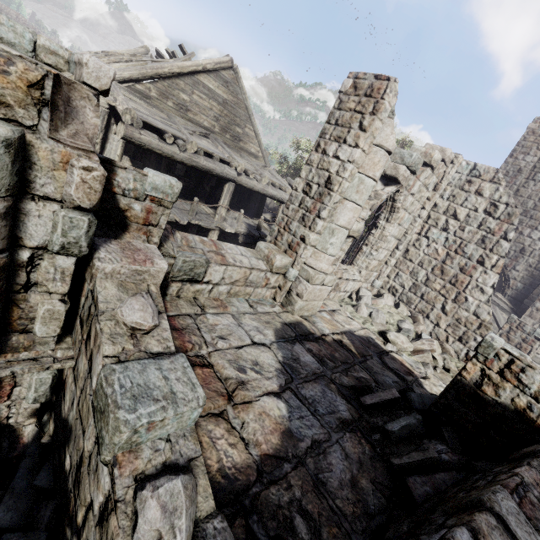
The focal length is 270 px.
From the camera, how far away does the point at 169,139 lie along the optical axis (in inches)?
359

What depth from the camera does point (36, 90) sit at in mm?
1980

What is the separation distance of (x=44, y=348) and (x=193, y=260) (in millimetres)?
2438

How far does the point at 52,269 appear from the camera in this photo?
8.71 ft

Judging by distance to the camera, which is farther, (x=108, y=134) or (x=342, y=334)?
(x=108, y=134)

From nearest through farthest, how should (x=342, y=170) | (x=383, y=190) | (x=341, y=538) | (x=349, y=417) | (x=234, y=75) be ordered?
(x=341, y=538) → (x=349, y=417) → (x=342, y=170) → (x=383, y=190) → (x=234, y=75)

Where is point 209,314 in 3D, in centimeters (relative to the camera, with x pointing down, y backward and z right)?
(84, -512, -114)

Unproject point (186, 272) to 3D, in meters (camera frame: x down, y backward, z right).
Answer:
(0.04, -4.92, -1.52)

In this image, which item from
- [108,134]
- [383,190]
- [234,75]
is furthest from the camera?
[234,75]

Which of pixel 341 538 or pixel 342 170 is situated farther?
pixel 342 170

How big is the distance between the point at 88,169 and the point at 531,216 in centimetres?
2085

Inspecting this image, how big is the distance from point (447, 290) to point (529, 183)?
12114mm

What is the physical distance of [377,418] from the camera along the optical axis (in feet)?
14.4

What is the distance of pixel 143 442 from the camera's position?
2.16 metres

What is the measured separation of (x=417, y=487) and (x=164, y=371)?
11.2 ft

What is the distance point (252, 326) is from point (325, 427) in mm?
2210

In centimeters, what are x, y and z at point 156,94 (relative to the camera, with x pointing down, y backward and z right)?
(-669, -1031, -433)

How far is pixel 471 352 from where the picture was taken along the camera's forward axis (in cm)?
853

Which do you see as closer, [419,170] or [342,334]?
[342,334]

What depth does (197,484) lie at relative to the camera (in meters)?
2.22

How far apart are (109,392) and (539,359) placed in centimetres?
1478

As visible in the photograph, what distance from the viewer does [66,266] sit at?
2.71 m

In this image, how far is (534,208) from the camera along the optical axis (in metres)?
15.1
